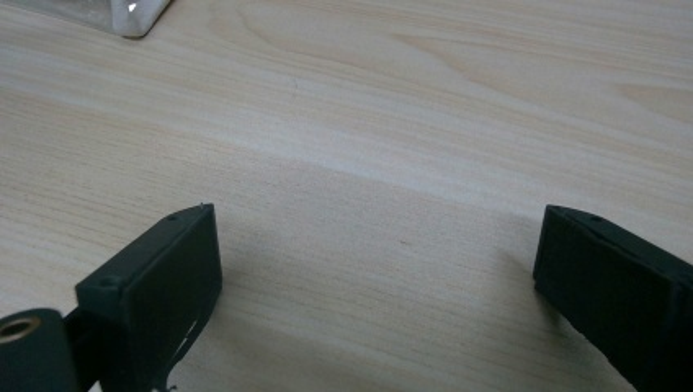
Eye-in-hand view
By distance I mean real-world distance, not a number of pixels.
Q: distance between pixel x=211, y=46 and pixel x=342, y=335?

about 12.3 cm

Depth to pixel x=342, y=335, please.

about 9.4 cm

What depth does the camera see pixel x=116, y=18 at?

about 14.5 cm

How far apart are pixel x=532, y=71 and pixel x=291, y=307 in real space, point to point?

about 12.7 cm

